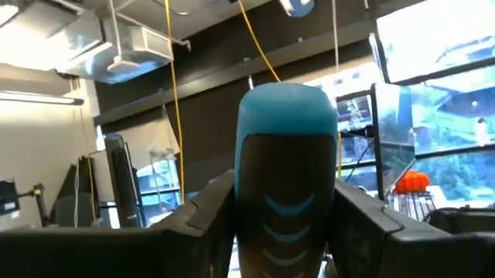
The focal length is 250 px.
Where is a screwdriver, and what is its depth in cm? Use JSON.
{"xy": [286, 177], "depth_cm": 7.6}
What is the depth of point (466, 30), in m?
2.716
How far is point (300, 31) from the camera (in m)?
3.286
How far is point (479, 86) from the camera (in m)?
2.704
